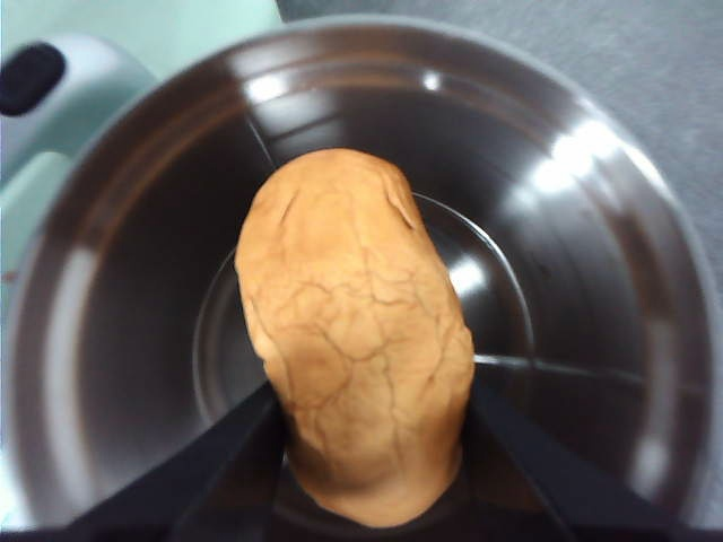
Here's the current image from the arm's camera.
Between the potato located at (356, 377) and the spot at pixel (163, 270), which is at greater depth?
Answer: the spot at pixel (163, 270)
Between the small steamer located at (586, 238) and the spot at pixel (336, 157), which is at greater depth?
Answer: the small steamer located at (586, 238)
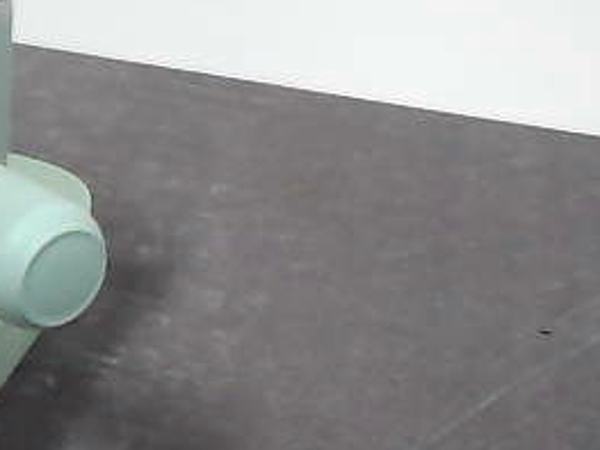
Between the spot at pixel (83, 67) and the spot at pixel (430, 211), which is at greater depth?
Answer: the spot at pixel (83, 67)
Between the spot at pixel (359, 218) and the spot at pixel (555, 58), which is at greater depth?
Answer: the spot at pixel (555, 58)
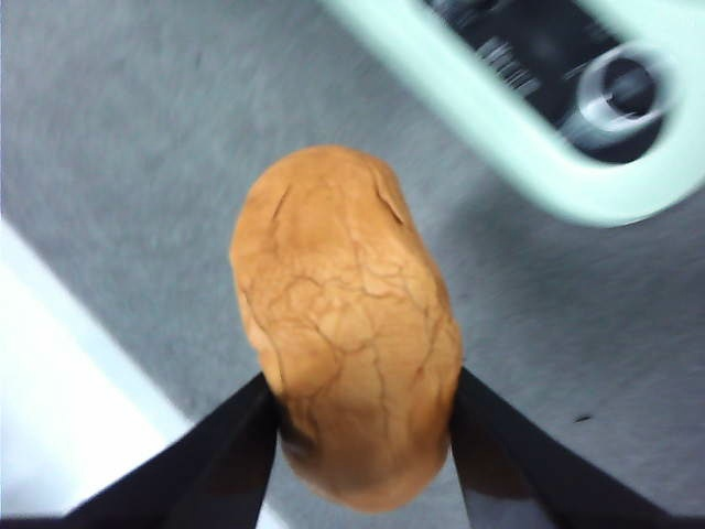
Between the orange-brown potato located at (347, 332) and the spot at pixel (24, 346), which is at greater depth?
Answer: the spot at pixel (24, 346)
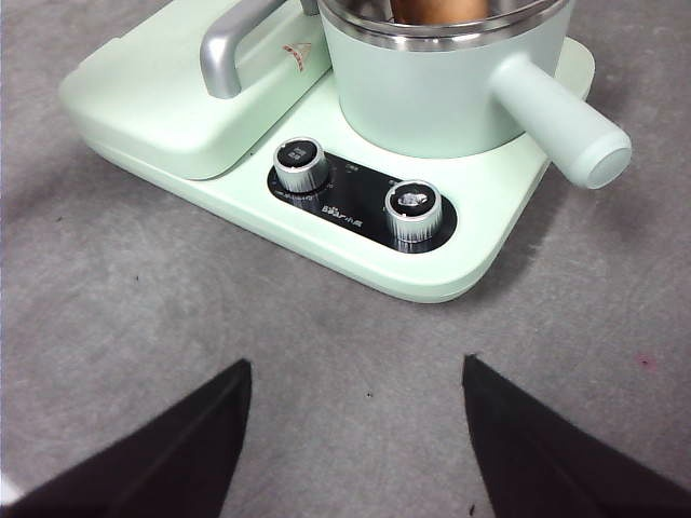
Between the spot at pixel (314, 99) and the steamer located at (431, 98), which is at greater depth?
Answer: the spot at pixel (314, 99)
